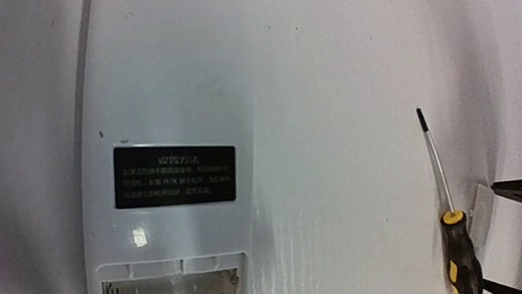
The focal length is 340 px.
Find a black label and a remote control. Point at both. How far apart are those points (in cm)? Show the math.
Black label: pixel (174, 176), depth ≈ 9.8 cm
Remote control: pixel (165, 85), depth ≈ 9.7 cm
Offset across the image ≈ 2.7 cm
Depth offset = 9.8 - 9.7 = 0.1 cm
Total distance = √(offset across the image² + depth offset²) = √(2.7² + 0.1²) = 2.7 cm
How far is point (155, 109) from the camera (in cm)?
9.5
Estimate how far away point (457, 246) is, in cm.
17.9
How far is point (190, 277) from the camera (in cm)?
10.4
